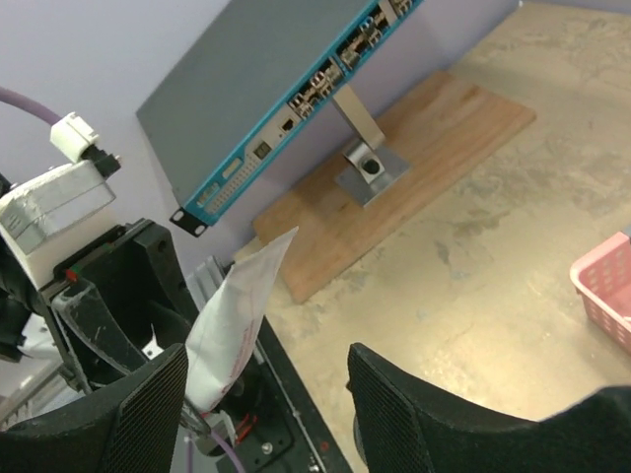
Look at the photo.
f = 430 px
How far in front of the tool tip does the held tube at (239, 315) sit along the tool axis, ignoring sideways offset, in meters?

0.050 meters.

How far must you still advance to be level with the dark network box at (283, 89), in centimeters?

32.6 centimeters.

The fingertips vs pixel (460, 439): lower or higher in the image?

Higher.

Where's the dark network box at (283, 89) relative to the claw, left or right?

Right.

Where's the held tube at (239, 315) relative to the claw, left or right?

Left.

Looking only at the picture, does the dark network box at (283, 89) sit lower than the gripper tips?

No.

